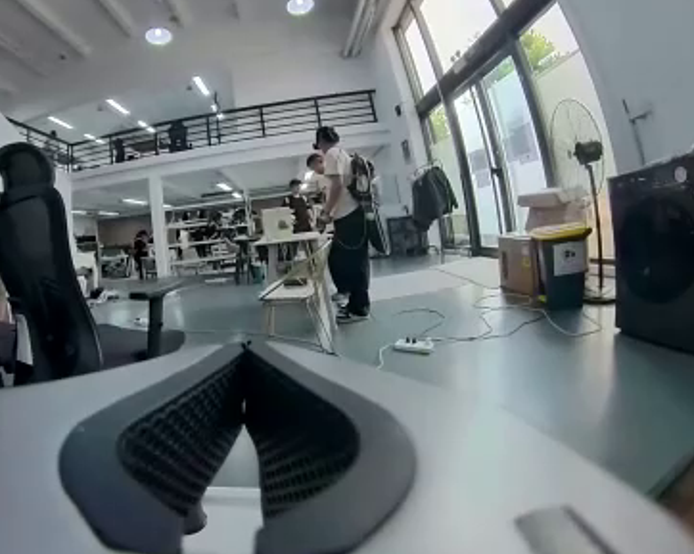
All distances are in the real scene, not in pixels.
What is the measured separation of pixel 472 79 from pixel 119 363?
457.4cm

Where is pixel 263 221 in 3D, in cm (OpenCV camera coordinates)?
(-69.3, -46.0, 236.3)

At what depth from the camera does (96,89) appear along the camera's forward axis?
4048 mm

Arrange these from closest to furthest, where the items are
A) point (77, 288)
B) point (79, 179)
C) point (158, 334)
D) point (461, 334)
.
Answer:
point (77, 288) < point (158, 334) < point (461, 334) < point (79, 179)

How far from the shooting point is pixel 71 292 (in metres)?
0.56

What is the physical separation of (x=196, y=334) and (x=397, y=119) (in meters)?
5.03

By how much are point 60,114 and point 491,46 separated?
9288 millimetres

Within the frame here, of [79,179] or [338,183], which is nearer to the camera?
[338,183]

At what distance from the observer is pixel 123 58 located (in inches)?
158.31

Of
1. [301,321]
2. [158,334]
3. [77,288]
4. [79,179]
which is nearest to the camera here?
[77,288]

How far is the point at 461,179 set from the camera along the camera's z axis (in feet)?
14.09

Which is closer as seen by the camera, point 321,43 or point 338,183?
point 338,183

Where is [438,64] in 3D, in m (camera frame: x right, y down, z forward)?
(1.657, -3.158, 3.910)

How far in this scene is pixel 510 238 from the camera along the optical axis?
2.60 metres

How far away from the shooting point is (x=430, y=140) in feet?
16.06

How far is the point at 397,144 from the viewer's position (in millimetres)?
5381

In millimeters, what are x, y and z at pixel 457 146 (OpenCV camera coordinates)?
(1742, -1834, 4170)

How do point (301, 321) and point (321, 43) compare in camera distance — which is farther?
point (321, 43)

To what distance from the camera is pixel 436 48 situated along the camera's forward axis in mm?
3861

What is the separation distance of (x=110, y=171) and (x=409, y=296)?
647.3 cm

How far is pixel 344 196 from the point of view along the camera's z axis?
221.0 cm

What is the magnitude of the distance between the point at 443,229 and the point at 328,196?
3.40m

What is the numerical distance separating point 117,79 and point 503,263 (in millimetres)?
7954
